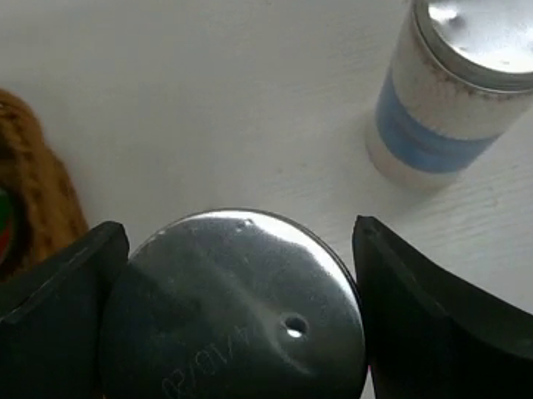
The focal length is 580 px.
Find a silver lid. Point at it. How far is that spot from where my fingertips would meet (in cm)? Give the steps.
Where the fingertips would meet: pixel (239, 233), depth ≈ 14.9 cm
Silver lid: pixel (230, 365), depth ≈ 10.4 cm
Ahead = object depth - fingertip depth = 10.4 - 14.9 = -4.5 cm
Right of the fingertips ≈ 0.0 cm
Down from the fingertips ≈ 1.8 cm
Total distance = √(ahead² + right² + down²) = √((-4.5)² + 0.0² + 1.8²) = 4.8 cm
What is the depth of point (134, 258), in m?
0.114
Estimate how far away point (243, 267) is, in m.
0.109
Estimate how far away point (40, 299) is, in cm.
9.4
